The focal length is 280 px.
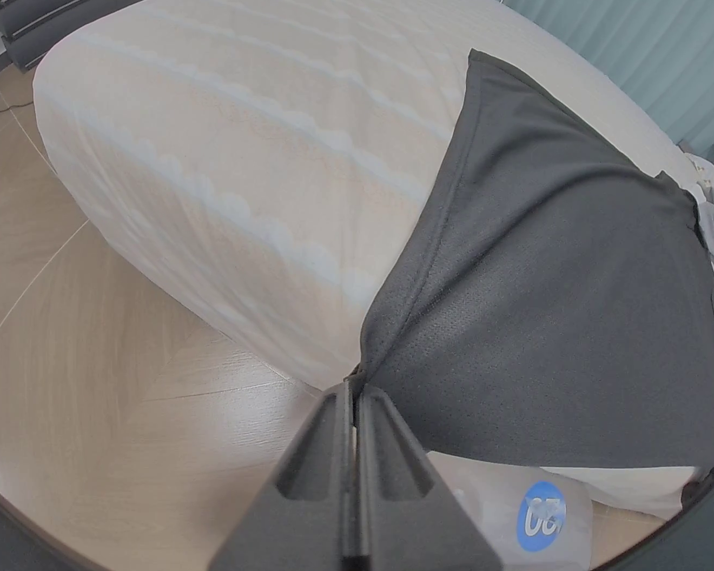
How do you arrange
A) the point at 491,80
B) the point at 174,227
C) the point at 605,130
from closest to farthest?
the point at 174,227, the point at 491,80, the point at 605,130

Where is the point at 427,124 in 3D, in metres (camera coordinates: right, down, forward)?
(0.059, -0.131, 0.203)

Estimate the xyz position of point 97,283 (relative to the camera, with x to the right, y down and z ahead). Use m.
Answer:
(-0.547, 0.014, 0.462)

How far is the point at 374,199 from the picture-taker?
0.163 m

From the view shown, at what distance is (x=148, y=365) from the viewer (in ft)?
1.460

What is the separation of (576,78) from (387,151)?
2.377ft

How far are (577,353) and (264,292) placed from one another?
0.676 feet

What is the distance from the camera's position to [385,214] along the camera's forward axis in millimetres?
162

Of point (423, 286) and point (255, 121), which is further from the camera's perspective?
point (255, 121)

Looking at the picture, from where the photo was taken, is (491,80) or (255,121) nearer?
(255,121)

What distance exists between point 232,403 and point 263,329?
31.3cm

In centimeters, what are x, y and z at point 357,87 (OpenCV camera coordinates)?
(0.1, -16.4, 19.8)

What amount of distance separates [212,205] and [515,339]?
0.620ft

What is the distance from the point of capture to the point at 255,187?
5.95 inches

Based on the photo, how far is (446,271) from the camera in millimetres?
139

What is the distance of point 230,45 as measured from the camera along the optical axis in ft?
0.609

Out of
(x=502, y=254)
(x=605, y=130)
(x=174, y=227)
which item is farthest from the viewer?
(x=605, y=130)

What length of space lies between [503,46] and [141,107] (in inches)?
23.13

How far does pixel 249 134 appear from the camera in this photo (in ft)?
0.517

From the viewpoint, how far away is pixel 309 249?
151 mm

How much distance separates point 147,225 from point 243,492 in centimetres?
46.6

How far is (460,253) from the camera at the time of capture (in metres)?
0.144

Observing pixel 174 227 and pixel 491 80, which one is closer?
pixel 174 227
